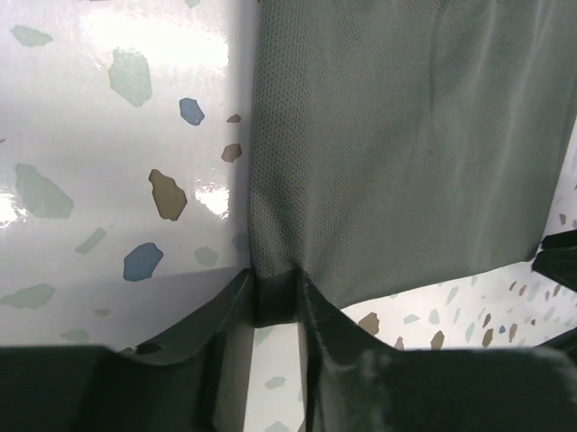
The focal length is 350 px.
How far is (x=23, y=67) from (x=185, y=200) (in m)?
0.059

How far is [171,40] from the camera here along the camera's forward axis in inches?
4.40

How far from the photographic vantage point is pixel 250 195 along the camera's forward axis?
140 millimetres

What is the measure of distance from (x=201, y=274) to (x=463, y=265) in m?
0.173

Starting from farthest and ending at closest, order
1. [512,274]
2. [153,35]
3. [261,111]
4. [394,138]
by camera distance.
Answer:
[512,274]
[394,138]
[261,111]
[153,35]

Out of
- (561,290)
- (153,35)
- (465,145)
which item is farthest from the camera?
(561,290)

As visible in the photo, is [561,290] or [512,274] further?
[561,290]

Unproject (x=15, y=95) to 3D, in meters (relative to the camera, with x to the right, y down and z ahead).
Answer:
(-0.077, -0.034, 0.096)

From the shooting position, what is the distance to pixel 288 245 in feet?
0.498

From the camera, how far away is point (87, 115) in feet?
0.347

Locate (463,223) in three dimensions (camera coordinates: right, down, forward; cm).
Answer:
(10.4, 0.3, 21.5)

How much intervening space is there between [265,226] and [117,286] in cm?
5.9

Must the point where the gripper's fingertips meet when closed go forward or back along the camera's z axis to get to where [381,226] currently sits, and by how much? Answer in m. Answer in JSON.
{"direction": "forward", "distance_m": 0.032}

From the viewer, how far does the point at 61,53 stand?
0.324 feet

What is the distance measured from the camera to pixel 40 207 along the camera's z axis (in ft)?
0.348

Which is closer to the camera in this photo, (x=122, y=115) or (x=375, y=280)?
(x=122, y=115)

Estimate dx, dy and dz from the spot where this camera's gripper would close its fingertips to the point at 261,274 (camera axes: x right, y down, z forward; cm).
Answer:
(-0.6, -0.1, 0.2)

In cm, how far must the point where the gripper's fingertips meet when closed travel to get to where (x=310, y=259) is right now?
2.0

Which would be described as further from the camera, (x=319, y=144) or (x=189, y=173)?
(x=319, y=144)

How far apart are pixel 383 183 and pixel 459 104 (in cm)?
6.3

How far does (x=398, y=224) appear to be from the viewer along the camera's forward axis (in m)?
0.186

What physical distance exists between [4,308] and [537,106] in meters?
0.297

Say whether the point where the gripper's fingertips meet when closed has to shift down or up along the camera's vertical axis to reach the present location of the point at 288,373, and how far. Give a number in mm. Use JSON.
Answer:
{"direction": "down", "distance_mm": 56}

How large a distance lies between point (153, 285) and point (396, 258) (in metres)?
0.125

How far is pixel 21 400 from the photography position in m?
0.030

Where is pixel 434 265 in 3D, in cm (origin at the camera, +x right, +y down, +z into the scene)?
(8.5, 2.8, 21.3)

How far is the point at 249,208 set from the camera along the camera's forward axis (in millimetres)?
141
